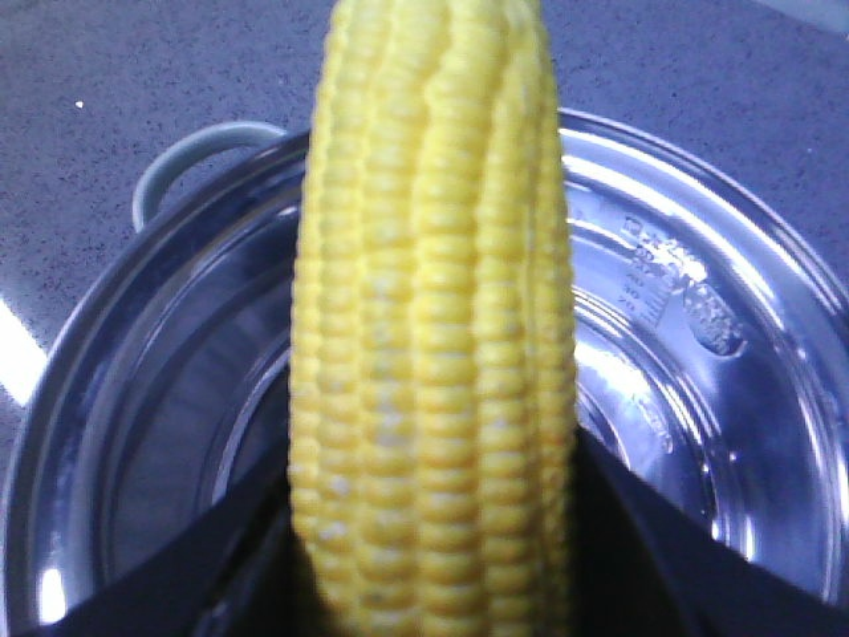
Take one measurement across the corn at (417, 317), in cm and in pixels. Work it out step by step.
Actual span ~ 4.0 cm
Edge pixels: (292, 317), (571, 317)
Apparent span = 571 - 292 = 279 px
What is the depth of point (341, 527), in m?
0.083
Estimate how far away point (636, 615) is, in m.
0.063
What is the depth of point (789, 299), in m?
0.189
